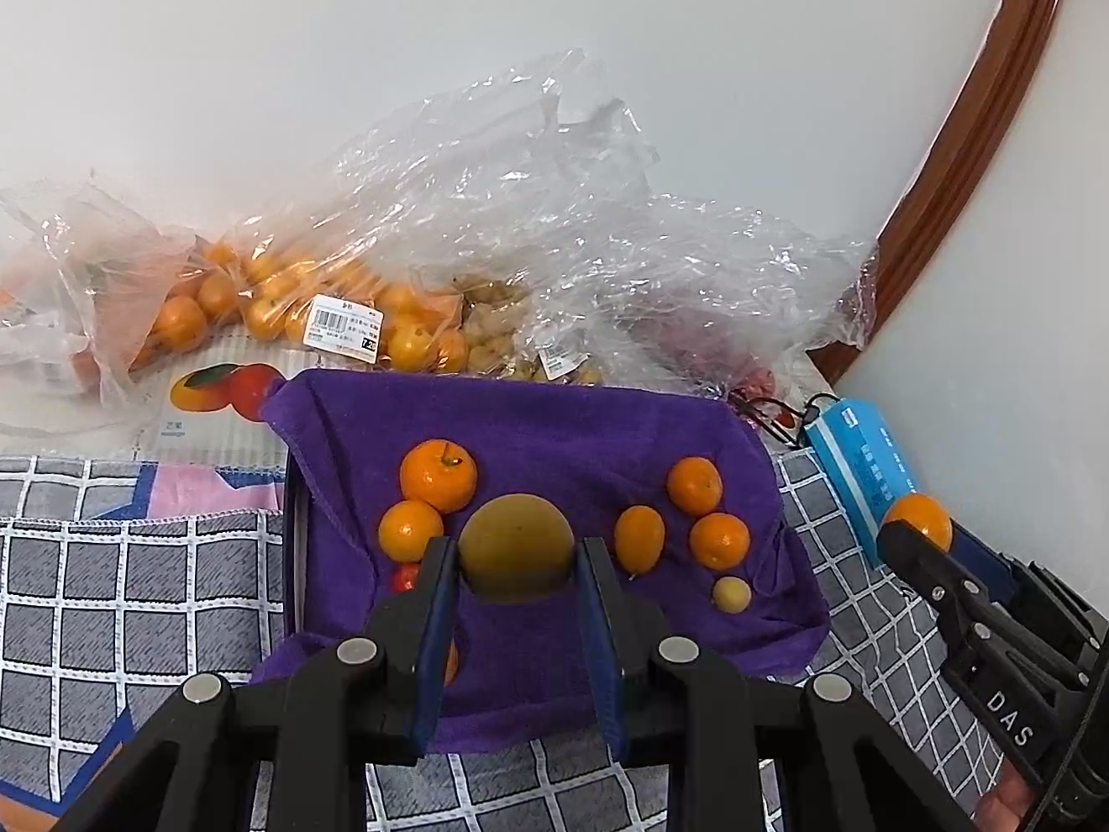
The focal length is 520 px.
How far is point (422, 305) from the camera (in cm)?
35.8
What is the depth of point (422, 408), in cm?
31.9
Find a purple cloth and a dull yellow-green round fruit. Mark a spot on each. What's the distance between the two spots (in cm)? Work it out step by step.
Purple cloth: pixel (596, 450), depth ≈ 36.2 cm
Dull yellow-green round fruit: pixel (516, 549), depth ≈ 11.1 cm
Gap in the image plane ≈ 5.8 cm
Depth gap = 36.2 - 11.1 = 25.1 cm
Distance = √(gap in the image plane² + depth gap²) = √(5.8² + 25.1²) = 25.8 cm
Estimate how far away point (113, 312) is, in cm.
21.7
